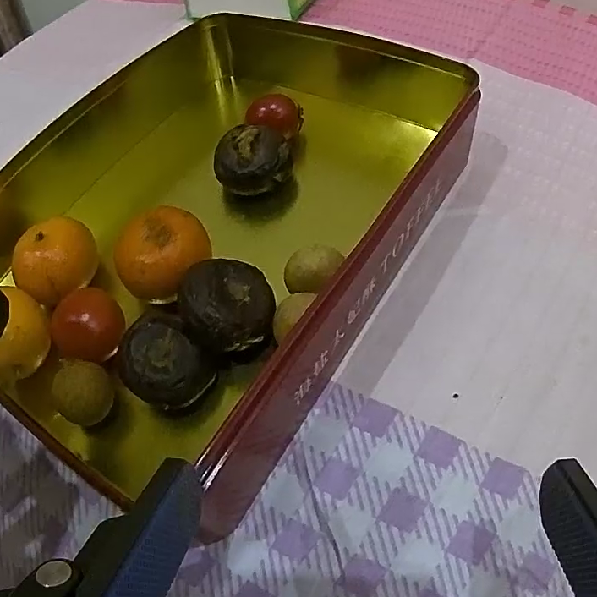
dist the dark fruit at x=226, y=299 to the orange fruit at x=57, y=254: 8.5 cm
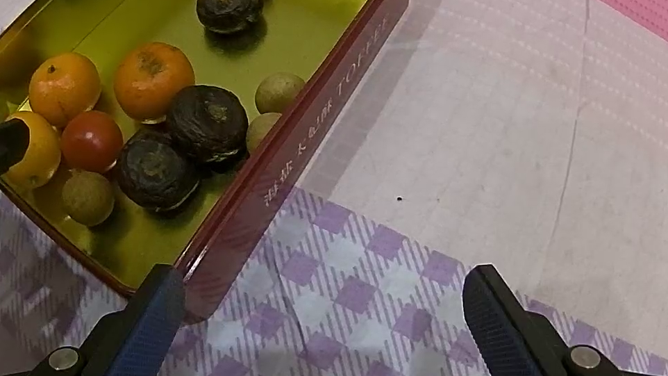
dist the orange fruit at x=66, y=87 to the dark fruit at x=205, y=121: 8.4 cm
